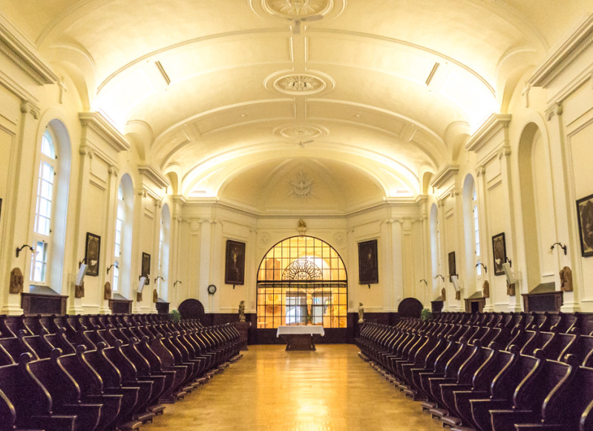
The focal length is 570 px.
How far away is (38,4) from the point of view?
9906mm

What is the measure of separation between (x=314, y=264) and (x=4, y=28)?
18.4m

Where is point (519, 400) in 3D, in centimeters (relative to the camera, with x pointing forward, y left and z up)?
(410, -158, -131)

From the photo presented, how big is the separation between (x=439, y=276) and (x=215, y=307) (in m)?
8.72

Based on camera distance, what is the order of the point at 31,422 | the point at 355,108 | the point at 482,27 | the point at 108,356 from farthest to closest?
the point at 355,108
the point at 482,27
the point at 108,356
the point at 31,422

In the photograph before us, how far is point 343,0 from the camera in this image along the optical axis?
11.4 meters

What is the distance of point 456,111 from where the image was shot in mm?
15634

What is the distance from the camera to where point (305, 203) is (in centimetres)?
2604

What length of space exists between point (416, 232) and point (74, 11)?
16422 mm

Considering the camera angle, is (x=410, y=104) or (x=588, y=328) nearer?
(x=588, y=328)

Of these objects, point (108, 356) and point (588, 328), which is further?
point (588, 328)

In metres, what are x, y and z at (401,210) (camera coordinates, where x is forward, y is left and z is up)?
(23.38, -4.31, 0.20)

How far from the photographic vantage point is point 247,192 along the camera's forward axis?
82.9 feet

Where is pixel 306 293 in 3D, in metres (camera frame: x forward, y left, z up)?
(25.16, -0.46, -3.41)

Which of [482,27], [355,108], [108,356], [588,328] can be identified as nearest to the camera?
[108,356]

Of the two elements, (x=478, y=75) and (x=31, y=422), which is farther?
(x=478, y=75)

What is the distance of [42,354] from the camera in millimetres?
5370

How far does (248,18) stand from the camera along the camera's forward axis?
1211cm

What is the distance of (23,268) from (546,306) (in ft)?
32.1

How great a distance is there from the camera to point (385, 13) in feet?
38.6

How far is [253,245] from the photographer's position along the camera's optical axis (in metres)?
25.6

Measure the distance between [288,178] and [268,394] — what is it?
17565 mm

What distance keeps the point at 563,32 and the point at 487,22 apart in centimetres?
165
